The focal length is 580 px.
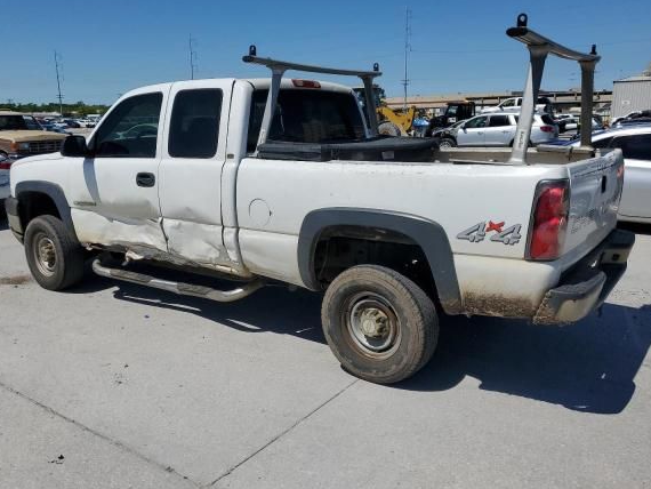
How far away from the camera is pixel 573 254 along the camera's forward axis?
11.6ft

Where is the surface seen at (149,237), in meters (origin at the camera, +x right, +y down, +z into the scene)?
(-1.51, -0.06, 4.99)

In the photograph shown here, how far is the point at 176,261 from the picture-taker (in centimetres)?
493

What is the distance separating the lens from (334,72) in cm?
542

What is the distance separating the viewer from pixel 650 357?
4325 mm

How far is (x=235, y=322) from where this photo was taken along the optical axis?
16.7ft

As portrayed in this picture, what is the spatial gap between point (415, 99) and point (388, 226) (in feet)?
237

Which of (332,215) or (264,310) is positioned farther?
(264,310)

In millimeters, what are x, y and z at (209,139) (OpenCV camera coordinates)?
(-888, -800, 4460)

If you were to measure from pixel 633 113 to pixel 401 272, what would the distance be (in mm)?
32127

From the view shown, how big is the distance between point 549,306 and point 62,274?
466 cm

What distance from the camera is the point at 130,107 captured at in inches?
204

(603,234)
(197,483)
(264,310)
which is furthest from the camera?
(264,310)

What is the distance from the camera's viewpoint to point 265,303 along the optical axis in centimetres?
563

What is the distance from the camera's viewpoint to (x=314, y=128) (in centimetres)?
506

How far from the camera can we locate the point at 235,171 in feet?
13.9

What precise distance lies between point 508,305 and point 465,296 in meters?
0.26

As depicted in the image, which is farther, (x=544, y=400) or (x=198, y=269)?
(x=198, y=269)

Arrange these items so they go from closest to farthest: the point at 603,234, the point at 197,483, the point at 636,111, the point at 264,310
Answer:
the point at 197,483
the point at 603,234
the point at 264,310
the point at 636,111

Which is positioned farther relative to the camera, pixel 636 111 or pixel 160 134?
pixel 636 111

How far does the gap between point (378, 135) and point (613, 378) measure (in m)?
3.08

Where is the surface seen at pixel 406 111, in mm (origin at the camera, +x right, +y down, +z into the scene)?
(4678, -7732, 33929)

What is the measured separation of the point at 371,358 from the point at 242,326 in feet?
4.93
